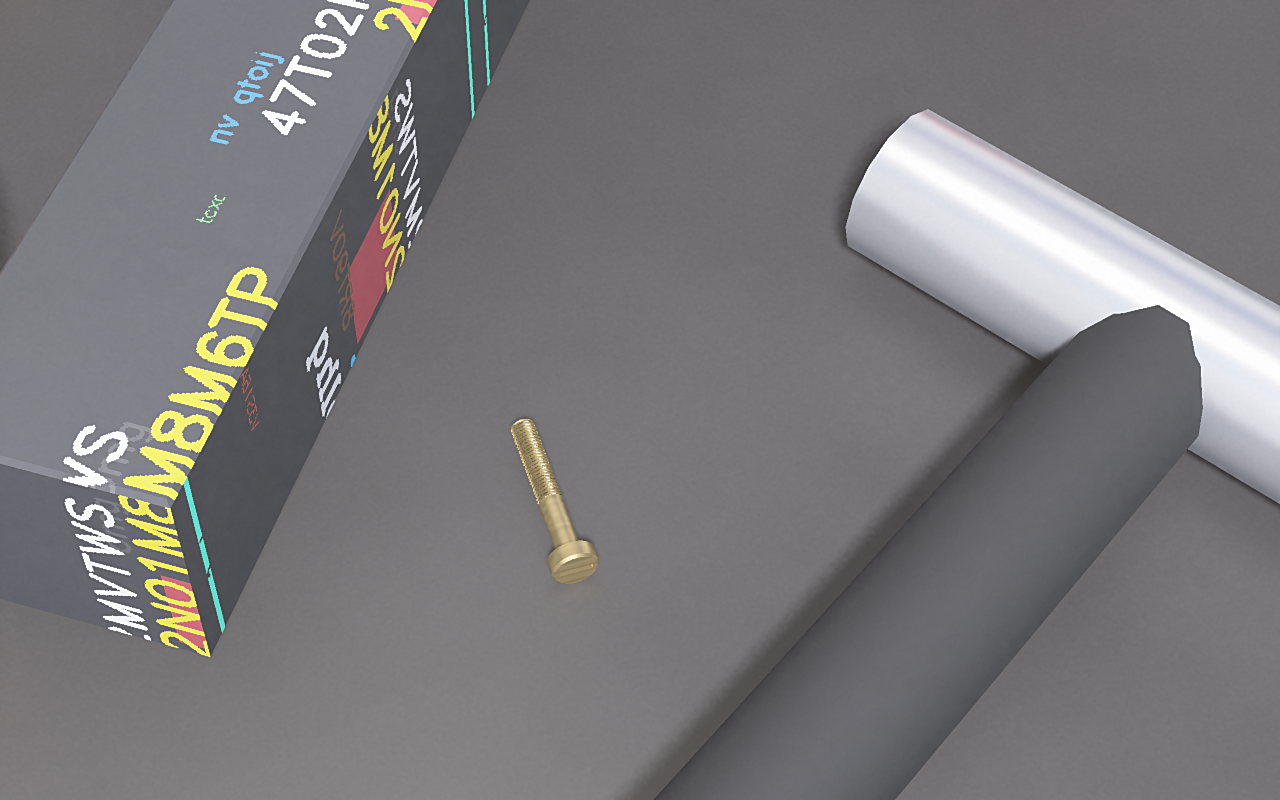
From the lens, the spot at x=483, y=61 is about 0.395 meters away.
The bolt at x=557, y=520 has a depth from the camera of 0.338 meters.
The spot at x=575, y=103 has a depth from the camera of 0.401 meters.
